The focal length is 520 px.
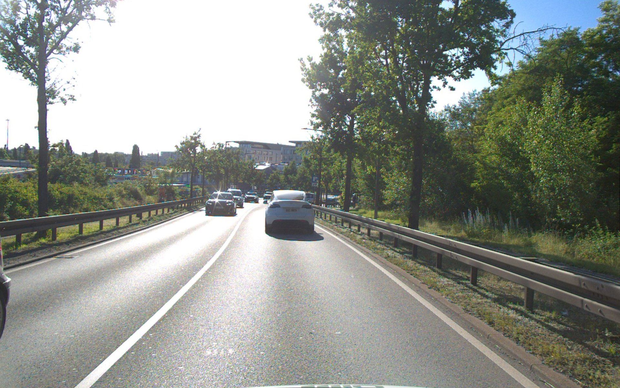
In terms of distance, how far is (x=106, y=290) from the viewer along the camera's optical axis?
8.37m

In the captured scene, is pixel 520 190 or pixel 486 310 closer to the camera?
pixel 486 310

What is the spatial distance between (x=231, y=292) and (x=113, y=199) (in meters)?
28.2

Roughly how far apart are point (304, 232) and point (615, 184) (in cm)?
1346

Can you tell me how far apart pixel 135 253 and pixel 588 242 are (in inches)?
488

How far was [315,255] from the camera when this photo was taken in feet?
41.7

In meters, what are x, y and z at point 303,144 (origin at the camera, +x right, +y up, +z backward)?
(-0.85, 3.30, -38.59)

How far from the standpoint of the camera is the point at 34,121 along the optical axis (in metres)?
14.3

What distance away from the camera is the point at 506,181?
25.8m

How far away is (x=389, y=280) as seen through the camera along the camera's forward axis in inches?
366

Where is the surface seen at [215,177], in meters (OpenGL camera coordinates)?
(-14.13, 1.82, -74.30)

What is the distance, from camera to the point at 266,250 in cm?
1390

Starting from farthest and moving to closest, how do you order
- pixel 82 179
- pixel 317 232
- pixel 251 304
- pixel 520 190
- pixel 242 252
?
pixel 82 179, pixel 520 190, pixel 317 232, pixel 242 252, pixel 251 304

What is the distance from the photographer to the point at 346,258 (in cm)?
1230

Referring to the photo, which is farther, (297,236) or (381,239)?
(297,236)

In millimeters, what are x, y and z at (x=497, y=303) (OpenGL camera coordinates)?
(2487, -1457, -7102)

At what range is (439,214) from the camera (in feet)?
97.2

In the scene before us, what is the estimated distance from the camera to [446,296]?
757 cm

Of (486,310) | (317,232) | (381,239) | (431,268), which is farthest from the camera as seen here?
(317,232)

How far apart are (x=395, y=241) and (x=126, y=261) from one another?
8144mm

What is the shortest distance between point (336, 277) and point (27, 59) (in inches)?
436

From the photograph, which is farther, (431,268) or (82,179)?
(82,179)

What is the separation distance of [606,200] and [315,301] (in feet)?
62.9
